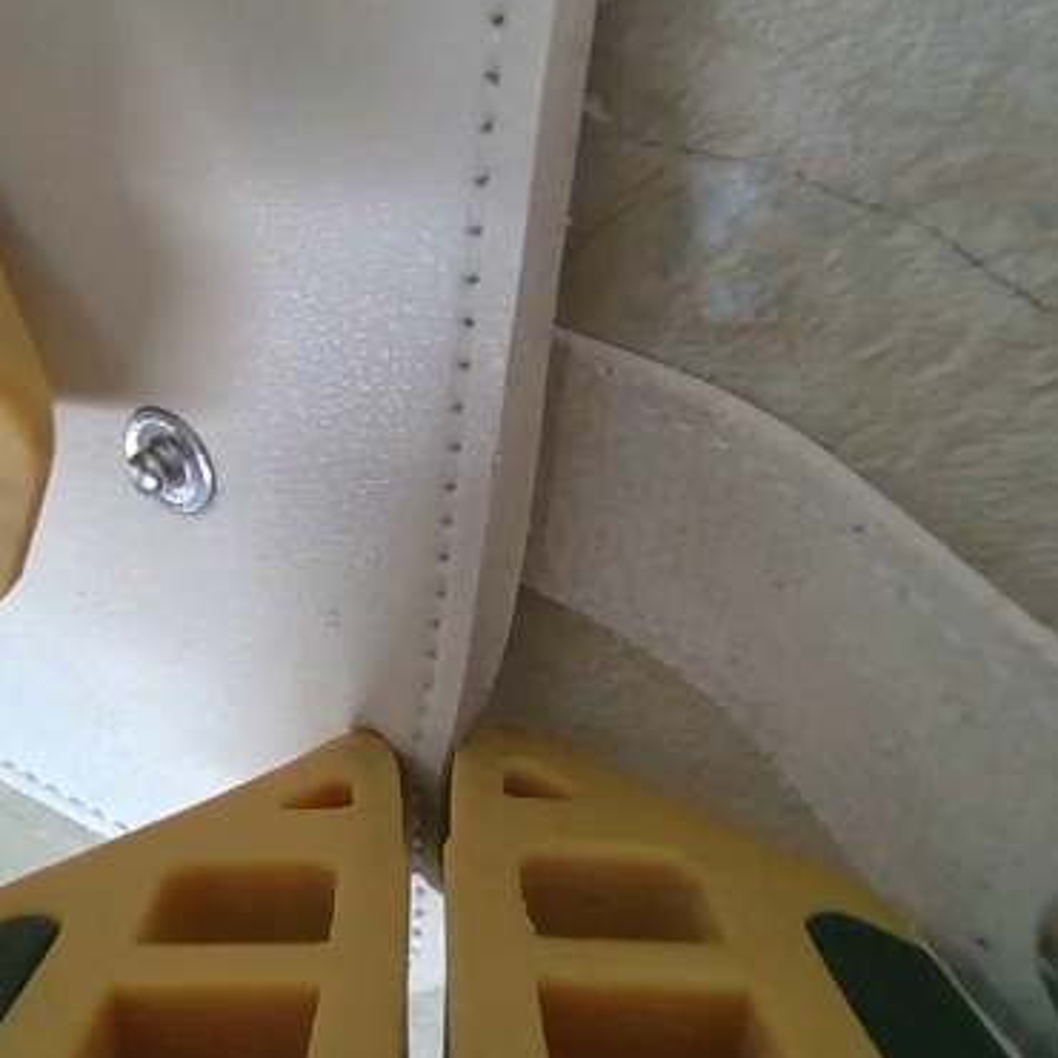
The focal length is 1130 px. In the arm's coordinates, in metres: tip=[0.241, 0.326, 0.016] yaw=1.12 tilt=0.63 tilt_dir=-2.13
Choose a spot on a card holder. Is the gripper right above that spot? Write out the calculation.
Card holder: pixel (293, 72)
Going straight down, the gripper lands at: (484, 737)
Offset right in the image: about -0.009 m
Offset up in the image: about 0.058 m
Image right, in the arm's axes = (cos(yaw), sin(yaw)) = (cos(1.12), sin(1.12)) = (0.436, 0.900)
Image up, in the arm's axes = (-sin(yaw), cos(yaw)) = (-0.900, 0.436)
Move = offset right * image right + offset up * image up = -0.009 * (0.436, 0.900) + 0.058 * (-0.900, 0.436) = (-0.056, 0.017) m
New position = tip + move = (0.241, 0.326) + (-0.056, 0.017) = (0.185, 0.343) m
Distance to move = sqrt((-0.056)^2 + 0.017^2) = 0.059 m
Lined up (within 0.02 m)? 0.059 >= 0.02, so no
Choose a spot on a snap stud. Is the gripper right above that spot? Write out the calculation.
Snap stud: pixel (172, 461)
Going straight down, the gripper lands at: (484, 737)
Offset right in the image: about -0.024 m
Offset up in the image: about 0.025 m
Image right, in the arm's axes = (cos(yaw), sin(yaw)) = (cos(1.12), sin(1.12)) = (0.436, 0.900)
Image up, in the arm's axes = (-sin(yaw), cos(yaw)) = (-0.900, 0.436)
Move = offset right * image right + offset up * image up = -0.024 * (0.436, 0.900) + 0.025 * (-0.900, 0.436) = (-0.033, -0.011) m
New position = tip + move = (0.241, 0.326) + (-0.033, -0.011) = (0.208, 0.315) m
Distance to move = sqrt((-0.033)^2 + (-0.011)^2) = 0.035 m
Lined up (within 0.02 m)? 0.035 >= 0.02, so no
